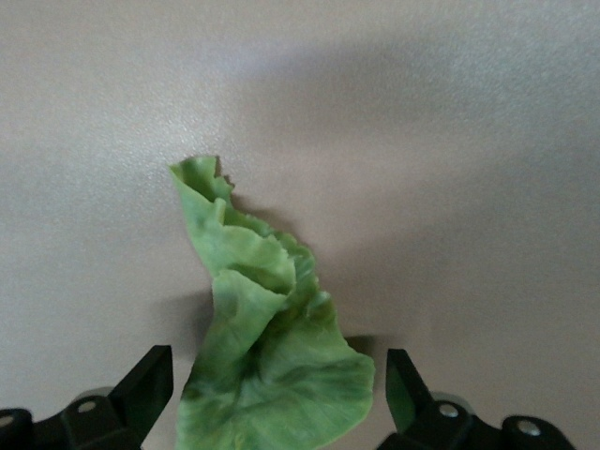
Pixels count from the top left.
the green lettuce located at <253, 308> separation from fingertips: 4.9 centimeters
